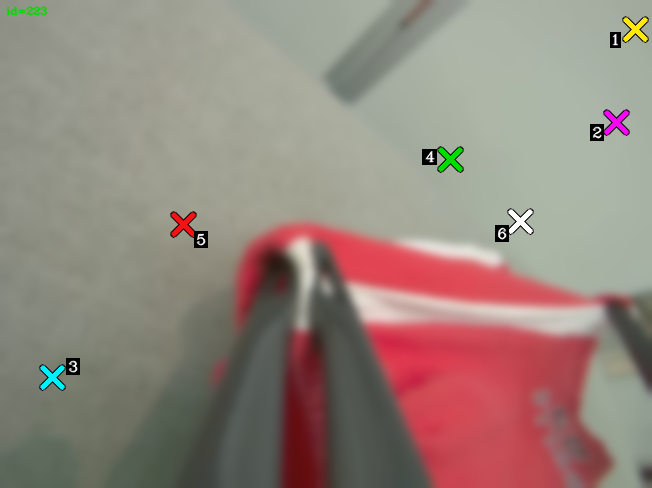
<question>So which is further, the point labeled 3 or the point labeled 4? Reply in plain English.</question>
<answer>Checking the point labeled 3 against the point labeled 4, the farther from the camera turns out to be the point labeled 4.</answer>
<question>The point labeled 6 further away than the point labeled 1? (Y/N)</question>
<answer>Y</answer>
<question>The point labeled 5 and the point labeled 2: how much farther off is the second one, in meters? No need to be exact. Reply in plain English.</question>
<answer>The distance from the camera to the point labeled 2 exceeds that to the point labeled 5 by 0.48m.</answer>
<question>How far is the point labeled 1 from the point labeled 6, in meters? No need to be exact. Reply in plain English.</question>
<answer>As the crow flies, the point labeled 1 to the point labeled 6 is 0.42m.</answer>
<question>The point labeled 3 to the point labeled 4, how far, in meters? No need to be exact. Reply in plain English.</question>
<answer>The straight-line distance between the point labeled 3 and the point labeled 4 is 0.72m.</answer>
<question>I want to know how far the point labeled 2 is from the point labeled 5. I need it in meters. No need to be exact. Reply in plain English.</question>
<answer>The distance from the point labeled 2 to the point labeled 5 is 0.77m.</answer>
